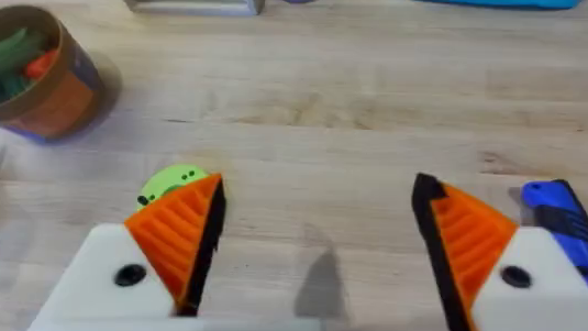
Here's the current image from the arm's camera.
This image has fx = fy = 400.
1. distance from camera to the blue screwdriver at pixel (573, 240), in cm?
34.5
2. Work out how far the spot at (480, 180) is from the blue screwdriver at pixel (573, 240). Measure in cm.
9.9
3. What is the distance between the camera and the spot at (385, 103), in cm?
46.4
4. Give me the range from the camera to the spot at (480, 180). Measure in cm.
41.3
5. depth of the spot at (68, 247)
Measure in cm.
45.1
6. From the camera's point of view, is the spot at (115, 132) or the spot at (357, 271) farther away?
spot at (115, 132)
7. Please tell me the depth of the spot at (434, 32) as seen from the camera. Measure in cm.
49.1
